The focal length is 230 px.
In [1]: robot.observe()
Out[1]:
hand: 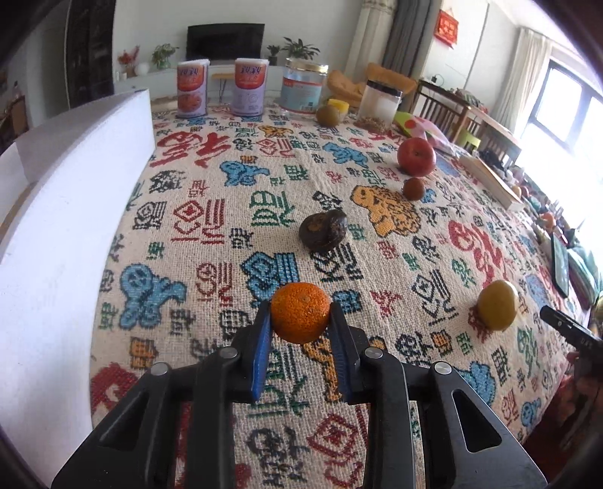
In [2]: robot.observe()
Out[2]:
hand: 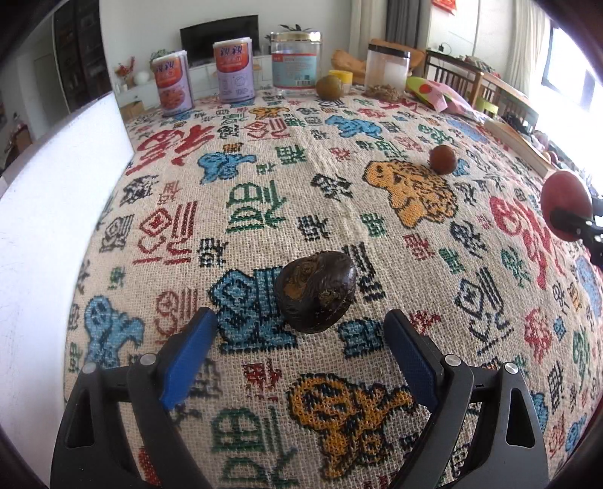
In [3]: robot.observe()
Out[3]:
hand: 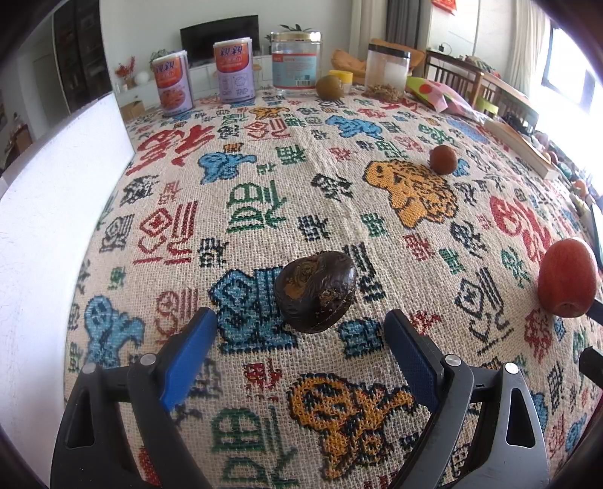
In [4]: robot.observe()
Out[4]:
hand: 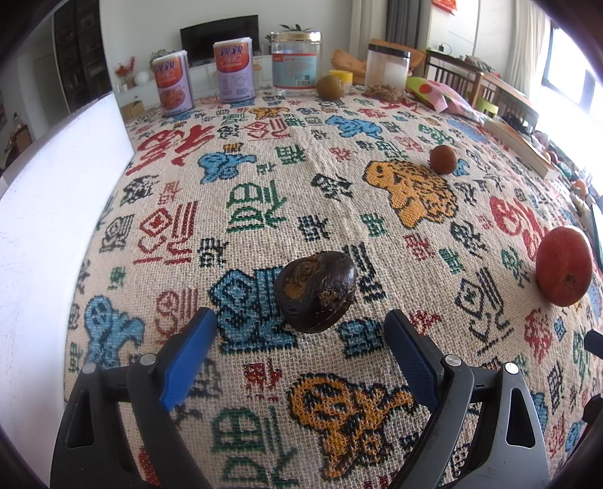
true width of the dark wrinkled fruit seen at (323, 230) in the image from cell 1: 4.2 cm
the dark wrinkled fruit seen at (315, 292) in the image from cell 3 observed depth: 9.8 cm
